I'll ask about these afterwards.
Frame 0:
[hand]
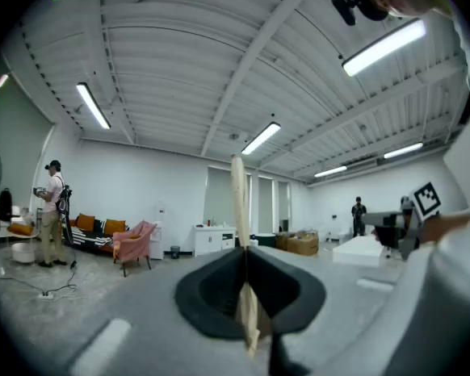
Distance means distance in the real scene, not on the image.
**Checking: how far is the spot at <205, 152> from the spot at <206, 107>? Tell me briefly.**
Roughly 5.0 feet.

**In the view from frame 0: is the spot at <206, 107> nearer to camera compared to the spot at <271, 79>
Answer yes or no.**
No

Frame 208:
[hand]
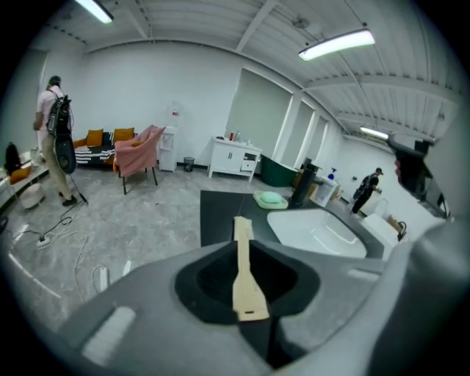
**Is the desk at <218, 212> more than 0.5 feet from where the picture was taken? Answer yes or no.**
Yes

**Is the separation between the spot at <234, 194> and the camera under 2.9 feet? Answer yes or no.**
Yes

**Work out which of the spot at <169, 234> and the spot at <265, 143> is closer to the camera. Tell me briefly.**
The spot at <169, 234>, it seems.

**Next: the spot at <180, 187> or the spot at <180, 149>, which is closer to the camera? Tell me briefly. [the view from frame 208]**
Going with the spot at <180, 187>.

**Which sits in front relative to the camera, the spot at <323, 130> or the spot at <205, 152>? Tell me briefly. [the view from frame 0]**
The spot at <323, 130> sits closer.

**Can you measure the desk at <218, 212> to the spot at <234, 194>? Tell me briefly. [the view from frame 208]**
I get 0.4 feet.

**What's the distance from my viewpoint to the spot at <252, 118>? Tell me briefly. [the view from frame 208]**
It's roughly 7.7 feet from the lens.

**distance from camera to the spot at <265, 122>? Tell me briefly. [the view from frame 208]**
Roughly 8.1 feet.

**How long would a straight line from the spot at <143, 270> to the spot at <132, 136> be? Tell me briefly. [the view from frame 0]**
9.3 feet

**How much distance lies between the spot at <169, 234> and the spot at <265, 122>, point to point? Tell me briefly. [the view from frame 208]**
Straight line: 9.4 feet.

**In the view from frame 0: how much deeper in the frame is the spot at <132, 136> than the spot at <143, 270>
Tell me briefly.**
About 2.3 feet.

